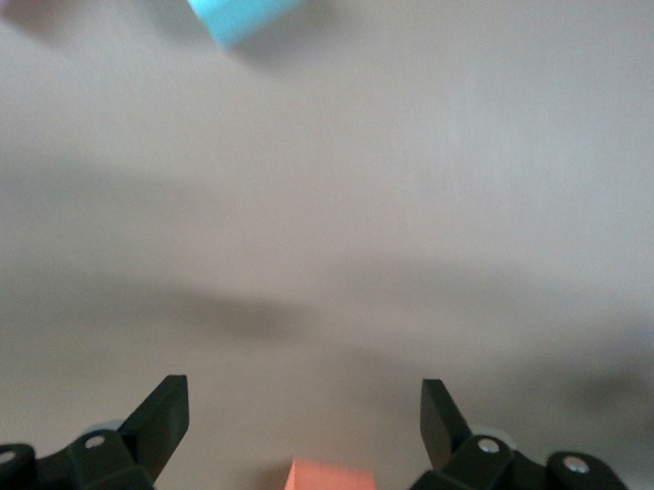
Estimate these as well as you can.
**does the gripper need to shift left to line up with the light-blue block @ (230, 20)**
yes

**Before grasping, in my camera's picture, do I need to go up or down to point straight at the orange block @ (308, 475)? Answer in a sentence.**
To be aimed dead at the orange block @ (308, 475), I should move in my camera view down.

**For this image, determine the depth of the orange block @ (308, 475). Answer in a sentence.**
The estimated depth of the orange block @ (308, 475) from the camera is 27.9 cm.

**Depth of the light-blue block @ (230, 20) from the viewer? Answer in a sentence.**
The distance between the lens and the light-blue block @ (230, 20) is 19.4 cm.

